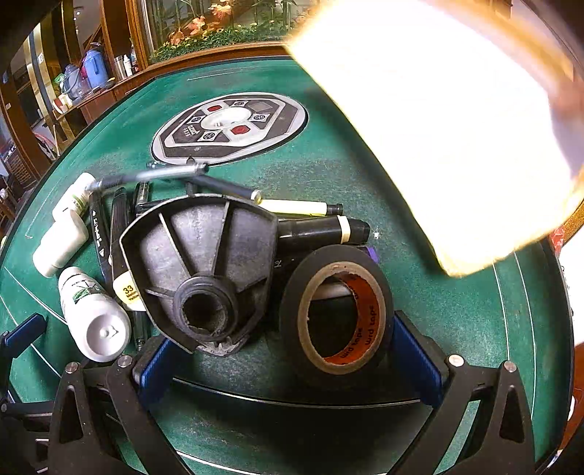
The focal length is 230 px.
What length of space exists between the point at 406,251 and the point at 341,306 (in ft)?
0.208

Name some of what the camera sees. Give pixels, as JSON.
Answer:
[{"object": "labelled bottle", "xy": [95, 318]}]

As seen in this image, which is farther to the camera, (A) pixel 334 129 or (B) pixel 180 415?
(A) pixel 334 129

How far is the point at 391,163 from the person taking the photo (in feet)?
0.443

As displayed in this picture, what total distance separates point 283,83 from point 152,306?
39.4 cm

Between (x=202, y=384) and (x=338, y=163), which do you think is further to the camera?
(x=338, y=163)

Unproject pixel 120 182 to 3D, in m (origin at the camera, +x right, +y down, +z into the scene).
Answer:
(-0.163, -0.061, 0.163)

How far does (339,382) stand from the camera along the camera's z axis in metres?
0.083

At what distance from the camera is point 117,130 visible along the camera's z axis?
0.269 m

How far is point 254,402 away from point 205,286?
68mm

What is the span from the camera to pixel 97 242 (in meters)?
0.123

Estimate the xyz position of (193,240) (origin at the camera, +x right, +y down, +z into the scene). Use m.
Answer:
(-0.039, -0.002, 0.084)

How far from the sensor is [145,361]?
6.7 cm

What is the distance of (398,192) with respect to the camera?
0.561 feet

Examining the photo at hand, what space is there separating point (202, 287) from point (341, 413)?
9.1 cm

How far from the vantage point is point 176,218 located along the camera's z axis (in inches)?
3.31

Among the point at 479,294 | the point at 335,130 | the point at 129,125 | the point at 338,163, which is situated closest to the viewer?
the point at 479,294

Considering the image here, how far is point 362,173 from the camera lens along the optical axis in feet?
0.598
